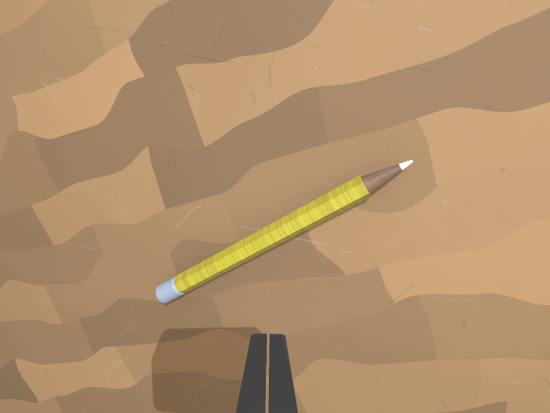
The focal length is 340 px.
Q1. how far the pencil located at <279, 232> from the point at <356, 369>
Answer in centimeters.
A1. 6.6

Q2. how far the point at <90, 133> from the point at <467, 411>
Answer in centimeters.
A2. 18.6

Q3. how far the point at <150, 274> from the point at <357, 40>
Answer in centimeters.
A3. 12.4

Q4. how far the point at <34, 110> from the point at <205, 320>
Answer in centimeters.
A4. 11.6

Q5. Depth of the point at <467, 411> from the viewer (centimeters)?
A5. 13.2

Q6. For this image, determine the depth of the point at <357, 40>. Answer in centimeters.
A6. 11.0

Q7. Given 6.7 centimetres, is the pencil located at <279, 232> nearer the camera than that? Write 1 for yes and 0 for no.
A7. 0

